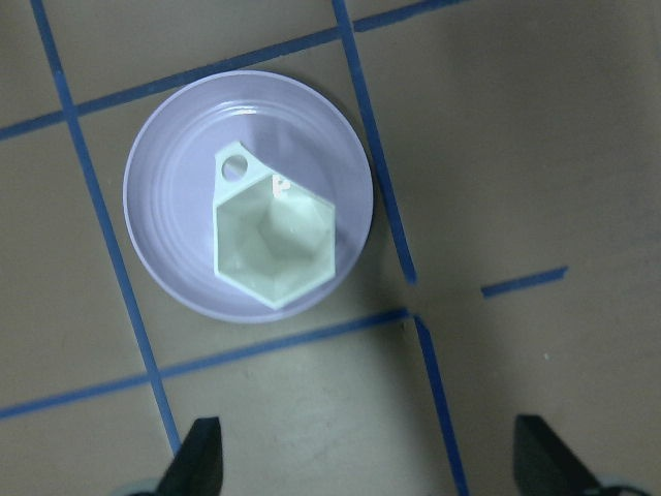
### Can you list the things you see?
I see a pale hexagonal cup with a holed tab, a lavender plate, a tan surface with blue lines, and dark gripper fingers at the bottom edge.

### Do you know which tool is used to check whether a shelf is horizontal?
A spirit level

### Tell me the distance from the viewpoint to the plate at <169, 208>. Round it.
~43 cm

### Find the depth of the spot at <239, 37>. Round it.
~41 cm

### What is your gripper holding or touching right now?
Nothing visible

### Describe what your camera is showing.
A pale, six-sided cup with a holed tab sits on a round lavender plate, on a tan surface crossed by dark blue lines, with dark gripper fingers at the bottom corners.

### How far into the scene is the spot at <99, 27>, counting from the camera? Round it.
~41 cm

